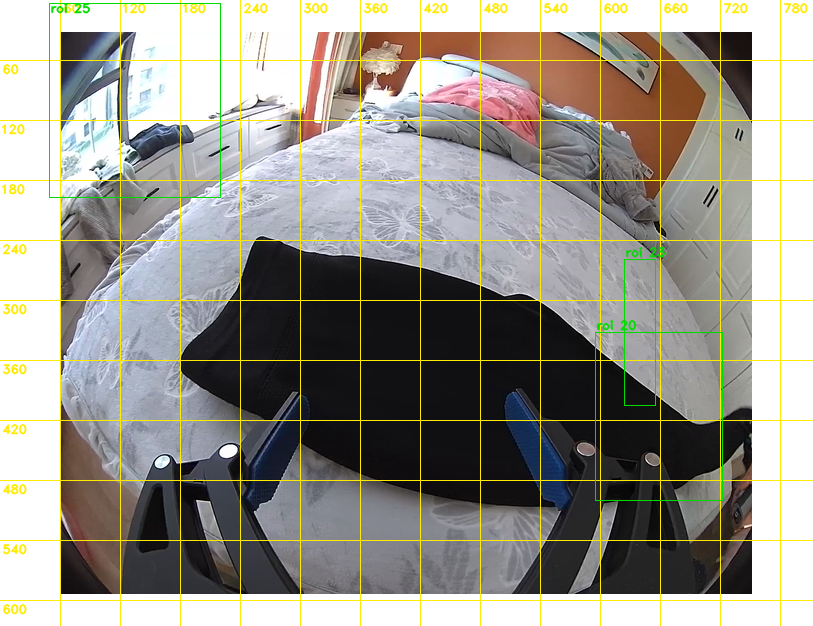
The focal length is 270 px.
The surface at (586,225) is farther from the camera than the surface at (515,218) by 18 centimeters.
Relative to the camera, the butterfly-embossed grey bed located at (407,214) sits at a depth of 40 centimeters.
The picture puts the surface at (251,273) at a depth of 23 centimeters.
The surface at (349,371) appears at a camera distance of 21 centimeters.
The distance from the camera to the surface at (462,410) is 22 centimeters.
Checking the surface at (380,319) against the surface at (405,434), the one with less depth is the surface at (405,434).
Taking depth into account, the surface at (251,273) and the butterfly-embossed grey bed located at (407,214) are 26 centimeters apart.
